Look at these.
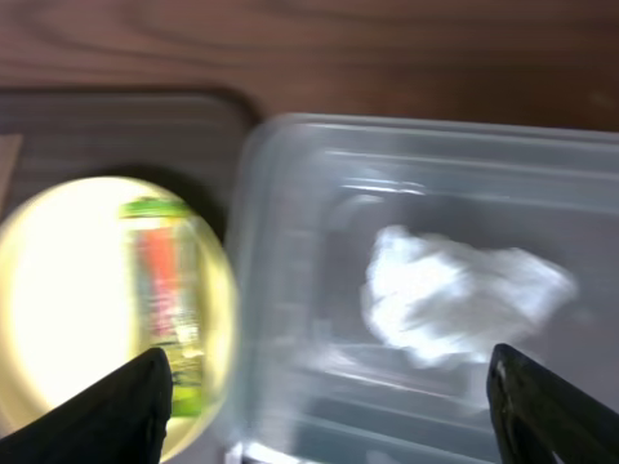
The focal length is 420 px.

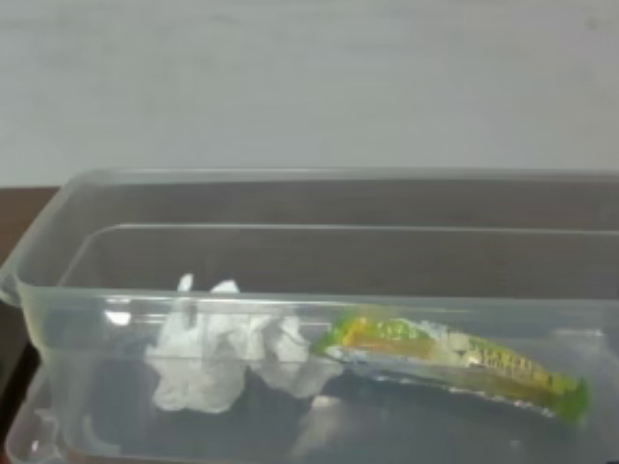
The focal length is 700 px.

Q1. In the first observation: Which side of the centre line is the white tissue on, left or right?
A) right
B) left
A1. A

